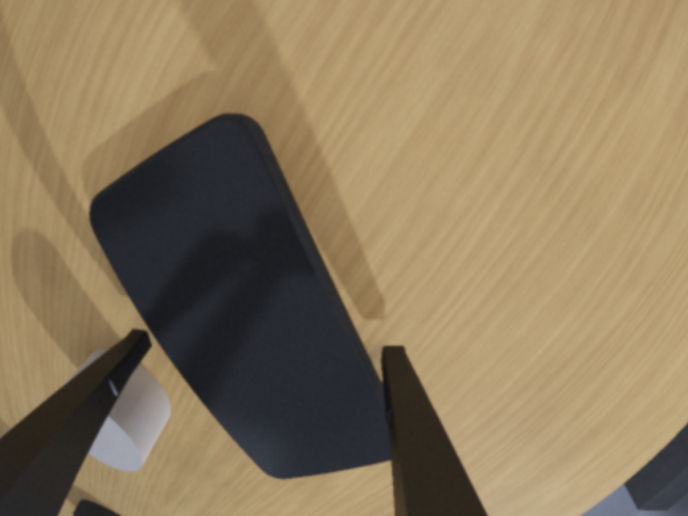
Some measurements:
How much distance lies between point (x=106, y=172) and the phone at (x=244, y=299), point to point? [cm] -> 6.5 cm
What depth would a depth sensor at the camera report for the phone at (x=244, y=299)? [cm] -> 10.0 cm
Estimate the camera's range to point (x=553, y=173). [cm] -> 9.0 cm
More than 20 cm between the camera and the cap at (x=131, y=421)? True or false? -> false
